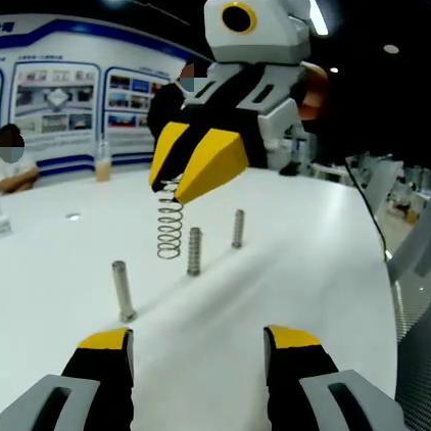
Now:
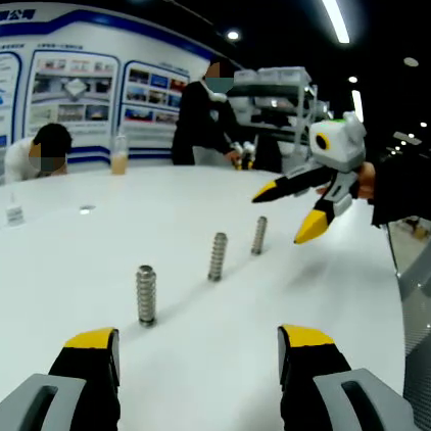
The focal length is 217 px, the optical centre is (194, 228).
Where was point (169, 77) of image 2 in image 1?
[149, 81]
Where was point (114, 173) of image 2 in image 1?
[99, 180]
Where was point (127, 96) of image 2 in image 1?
[109, 103]
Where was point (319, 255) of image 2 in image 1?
[300, 245]
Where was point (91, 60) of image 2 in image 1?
[71, 69]
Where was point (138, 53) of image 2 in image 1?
[118, 59]
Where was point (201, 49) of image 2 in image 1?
[180, 51]
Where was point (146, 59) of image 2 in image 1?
[126, 65]
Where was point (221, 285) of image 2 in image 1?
[200, 279]
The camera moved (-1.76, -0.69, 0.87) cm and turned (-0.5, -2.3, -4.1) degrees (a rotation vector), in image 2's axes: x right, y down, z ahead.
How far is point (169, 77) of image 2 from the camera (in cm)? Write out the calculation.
Match in image 1: (149, 81)
Lens distortion: too large to triangulate
Estimated depth ≈ 218.1 cm
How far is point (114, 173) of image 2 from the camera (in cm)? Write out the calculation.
Match in image 1: (99, 180)
Lens distortion: too large to triangulate
Estimated depth ≈ 87.0 cm
